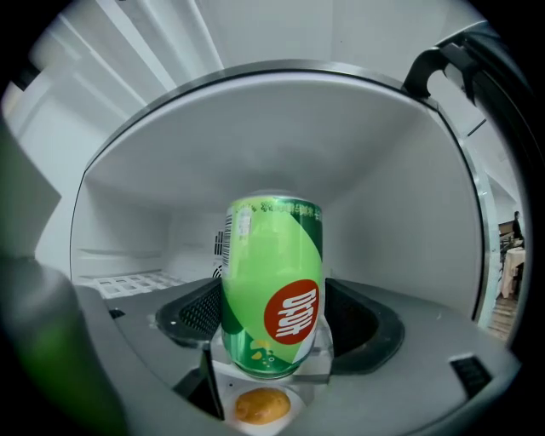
If you measured from the camera, how much farther would pixel 192,201 be than the green can at pixel 273,286? Reply in plain English.
Answer:
The camera's distance to pixel 192,201 is greater than its distance to the green can at pixel 273,286 by 135 mm.
From where this photo was taken, how far away is pixel 354,152? Reply in plain English.
Answer:
In this image, the depth of pixel 354,152 is roughly 70 mm.
What depth would a depth sensor at the camera report for pixel 282,331? Reply in plain English.
Answer:
As far as I can tell, pixel 282,331 is 52 mm from the camera.
Work out how far pixel 204,216 is from the camera's viewpoint. Reply in plain English.
Answer:
The photo places pixel 204,216 at a depth of 255 mm.
Which has the lower depth value, pixel 170,265 or pixel 341,284? Reply in plain English.
Answer:
Between pixel 170,265 and pixel 341,284, the one closer to the camera is pixel 341,284.
Tell me the distance from the camera to pixel 301,134. Reply in plain English.
Answer:
Pixel 301,134 appears at a camera distance of 63 mm.
